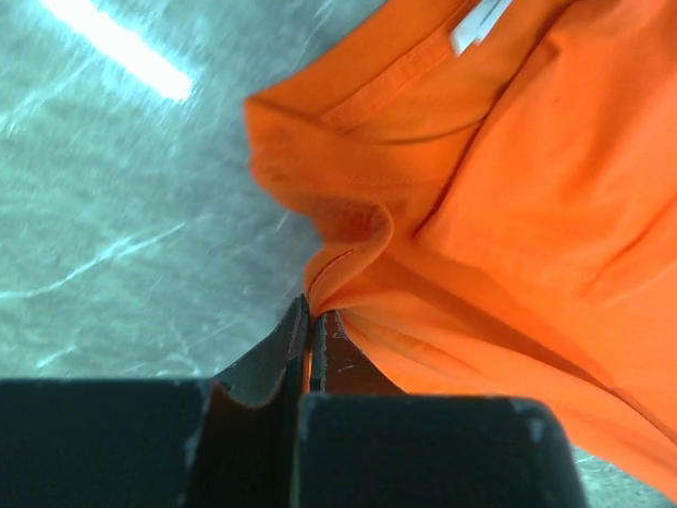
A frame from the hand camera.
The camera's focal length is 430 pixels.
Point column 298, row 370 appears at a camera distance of 0.086 m.
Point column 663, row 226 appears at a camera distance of 0.219 m.
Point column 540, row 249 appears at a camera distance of 0.220 m.
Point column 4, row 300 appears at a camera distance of 0.198 m.
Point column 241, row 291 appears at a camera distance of 0.219 m.
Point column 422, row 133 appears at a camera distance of 0.182 m.
